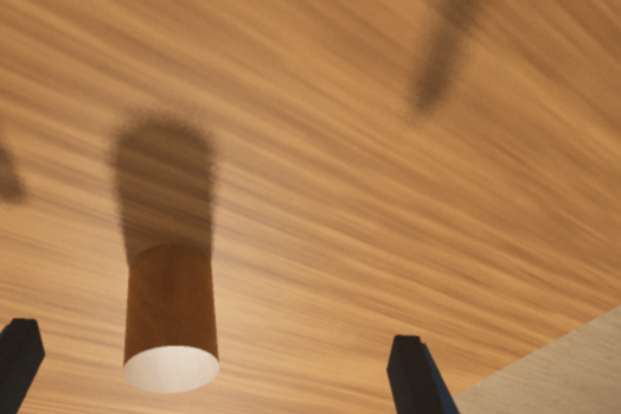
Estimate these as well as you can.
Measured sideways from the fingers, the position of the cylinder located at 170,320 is 0.012 m to the left.
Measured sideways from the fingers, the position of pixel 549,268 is 0.114 m to the right.
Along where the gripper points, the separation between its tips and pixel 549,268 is 0.052 m.
